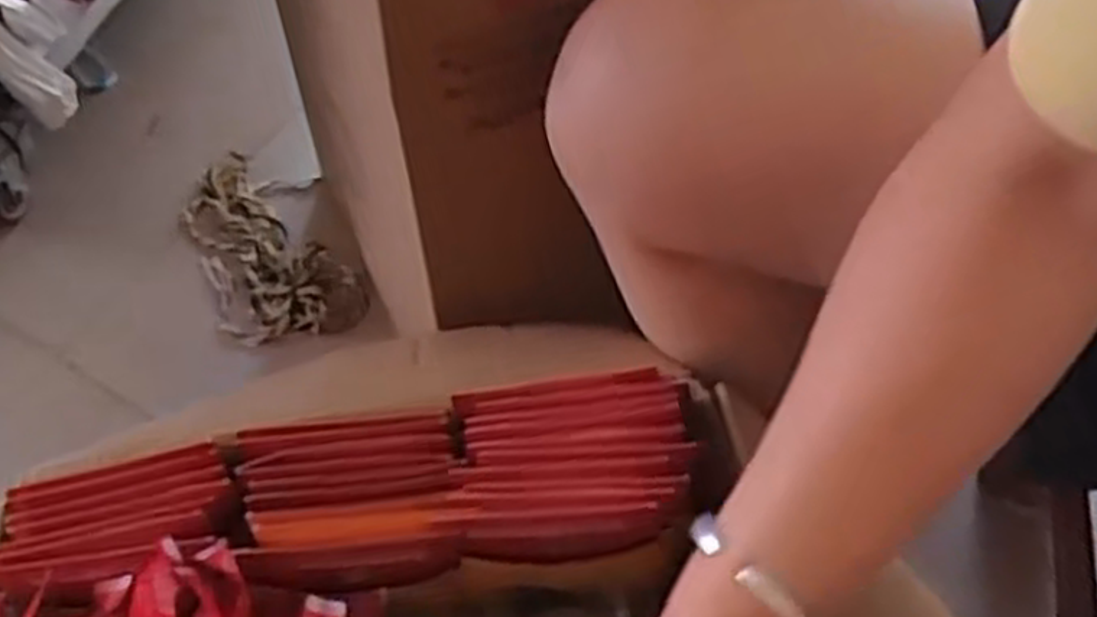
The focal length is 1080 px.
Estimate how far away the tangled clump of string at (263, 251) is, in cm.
100.2
